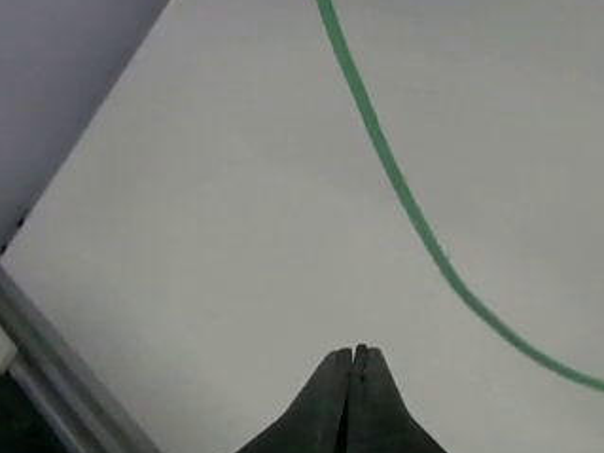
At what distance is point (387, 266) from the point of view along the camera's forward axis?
414mm

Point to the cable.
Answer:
(449, 277)

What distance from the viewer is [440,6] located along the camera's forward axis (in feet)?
1.581

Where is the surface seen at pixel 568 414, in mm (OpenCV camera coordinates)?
(116, 82, 312)

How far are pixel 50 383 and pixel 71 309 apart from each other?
0.194 feet

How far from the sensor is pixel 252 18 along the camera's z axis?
2.031 ft

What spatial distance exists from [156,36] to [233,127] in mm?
191

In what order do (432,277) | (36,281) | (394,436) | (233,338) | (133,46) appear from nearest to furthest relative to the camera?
(394,436) → (432,277) → (233,338) → (36,281) → (133,46)

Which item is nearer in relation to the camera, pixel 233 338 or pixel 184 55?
pixel 233 338

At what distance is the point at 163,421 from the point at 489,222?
239 millimetres

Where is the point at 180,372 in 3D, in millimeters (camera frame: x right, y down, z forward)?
(-76, 94, 485)

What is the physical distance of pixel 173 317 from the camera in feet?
1.688

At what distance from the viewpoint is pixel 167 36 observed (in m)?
0.695

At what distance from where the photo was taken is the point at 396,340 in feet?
1.272

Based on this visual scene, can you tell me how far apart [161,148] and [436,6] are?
0.822ft

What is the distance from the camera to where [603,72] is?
0.379m

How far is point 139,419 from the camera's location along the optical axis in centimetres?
48.9

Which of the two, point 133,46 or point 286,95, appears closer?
point 286,95
